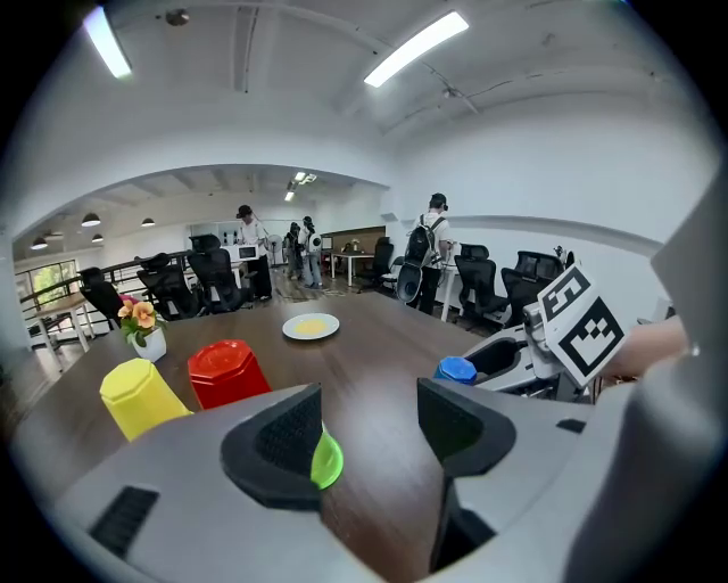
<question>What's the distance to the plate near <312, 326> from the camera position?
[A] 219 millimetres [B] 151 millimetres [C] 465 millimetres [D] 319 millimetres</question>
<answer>[C]</answer>
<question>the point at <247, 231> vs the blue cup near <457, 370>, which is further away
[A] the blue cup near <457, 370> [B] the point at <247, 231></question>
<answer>[B]</answer>
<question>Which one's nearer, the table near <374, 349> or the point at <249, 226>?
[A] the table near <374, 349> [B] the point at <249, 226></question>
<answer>[A]</answer>
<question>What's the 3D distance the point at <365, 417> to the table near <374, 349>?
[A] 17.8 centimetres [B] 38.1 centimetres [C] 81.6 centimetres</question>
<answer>[A]</answer>
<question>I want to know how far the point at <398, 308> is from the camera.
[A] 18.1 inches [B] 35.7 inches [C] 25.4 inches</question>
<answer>[C]</answer>
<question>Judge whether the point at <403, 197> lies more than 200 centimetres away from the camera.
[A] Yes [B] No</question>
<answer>[A]</answer>
